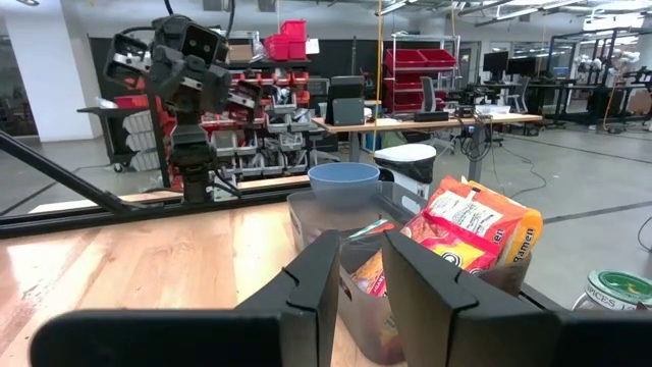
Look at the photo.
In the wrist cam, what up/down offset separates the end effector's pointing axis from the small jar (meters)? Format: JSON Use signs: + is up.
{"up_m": -0.093}
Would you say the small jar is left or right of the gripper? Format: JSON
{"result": "right"}
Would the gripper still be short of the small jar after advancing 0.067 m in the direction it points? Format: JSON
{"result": true}
